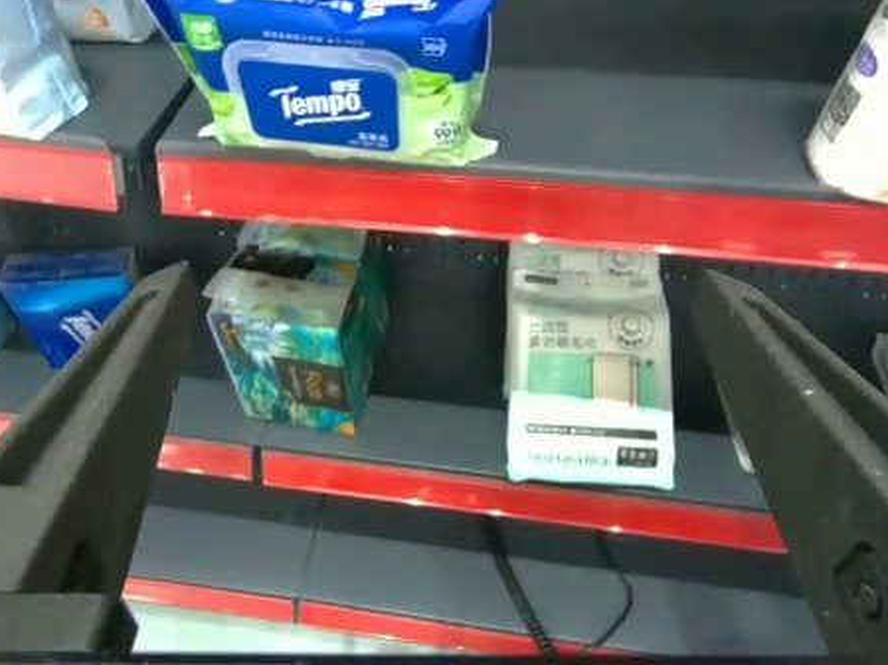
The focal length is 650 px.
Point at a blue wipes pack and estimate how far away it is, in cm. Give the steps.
Position in the image: (337, 74)
Opposite edges: (185, 63), (486, 73)
Apparent size = sqrt((486 - 185)^2 + (73 - 63)^2) = 301 px
Real size: about 17.3 cm
Distance = focal length * real size / apparent size = 650 * 17.3 / 301 = 37.4 cm
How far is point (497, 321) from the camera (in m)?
0.79
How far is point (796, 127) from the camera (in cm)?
43.5
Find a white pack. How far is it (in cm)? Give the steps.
Position in the image: (588, 319)
Opposite edges: (507, 367), (669, 367)
Apparent size = 669 - 507 = 162 px
Real size: about 16.6 cm
Distance = focal length * real size / apparent size = 650 * 16.6 / 162 = 66.6 cm
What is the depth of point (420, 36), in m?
0.33
